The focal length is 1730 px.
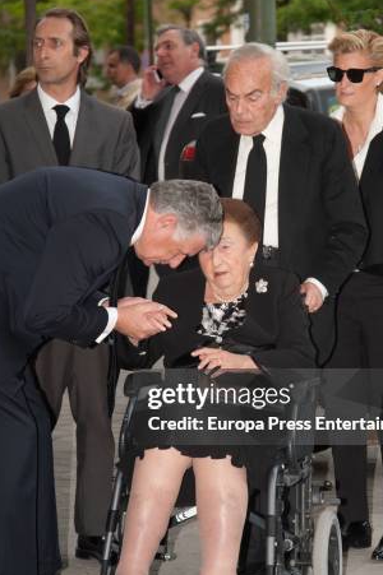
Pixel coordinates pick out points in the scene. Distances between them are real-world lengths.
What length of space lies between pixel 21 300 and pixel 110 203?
46 cm

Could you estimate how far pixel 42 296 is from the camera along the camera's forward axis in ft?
17.2

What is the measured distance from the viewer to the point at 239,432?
18.5 ft

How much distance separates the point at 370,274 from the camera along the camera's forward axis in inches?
272

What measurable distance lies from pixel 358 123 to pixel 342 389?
1.09 meters

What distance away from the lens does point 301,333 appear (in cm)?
602

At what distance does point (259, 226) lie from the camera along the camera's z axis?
5.93 m

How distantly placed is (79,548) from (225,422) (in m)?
1.40

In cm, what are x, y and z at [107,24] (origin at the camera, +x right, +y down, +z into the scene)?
(-229, -721, 4749)

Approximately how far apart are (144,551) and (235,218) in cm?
116

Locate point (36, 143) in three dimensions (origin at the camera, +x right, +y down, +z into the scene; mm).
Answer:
(-631, -587, 7044)

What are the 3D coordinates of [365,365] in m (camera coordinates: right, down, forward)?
(0.70, 0.31, 6.99)

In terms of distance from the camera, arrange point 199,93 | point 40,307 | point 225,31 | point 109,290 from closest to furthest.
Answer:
point 40,307 < point 109,290 < point 199,93 < point 225,31

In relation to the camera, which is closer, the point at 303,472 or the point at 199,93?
the point at 303,472

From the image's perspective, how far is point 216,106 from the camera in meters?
10.2

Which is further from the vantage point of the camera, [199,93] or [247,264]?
[199,93]

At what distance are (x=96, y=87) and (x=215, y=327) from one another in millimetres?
43993

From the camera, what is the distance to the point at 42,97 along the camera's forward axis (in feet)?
23.4

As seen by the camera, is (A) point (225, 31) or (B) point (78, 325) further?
(A) point (225, 31)

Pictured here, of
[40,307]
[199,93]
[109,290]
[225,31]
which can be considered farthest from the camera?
[225,31]

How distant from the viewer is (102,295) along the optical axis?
226 inches

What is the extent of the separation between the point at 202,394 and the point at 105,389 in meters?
1.21

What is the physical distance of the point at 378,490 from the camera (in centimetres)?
799
